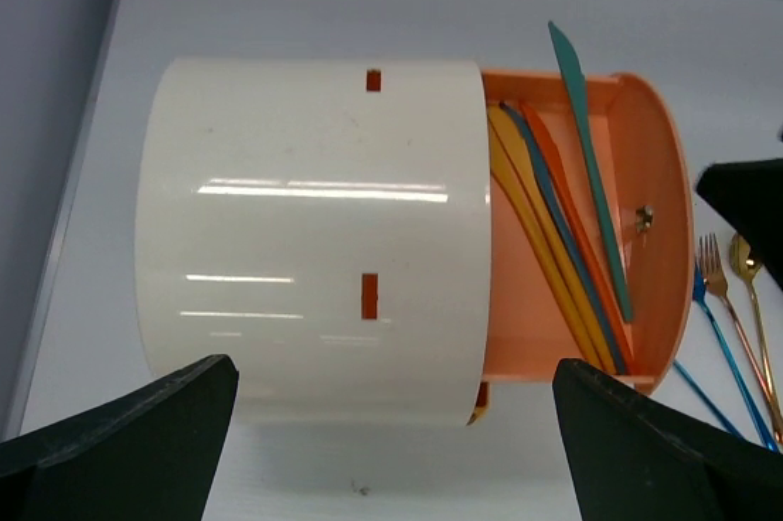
[INFO] the blue utensil at (690, 380) depth along approach from fingertips: 187 mm.
[INFO] the teal utensil at (569, 65) distance from fingertips: 262 mm.
[INFO] end effector lateral offset to the blue utensil at (690, 380): 258 mm right.
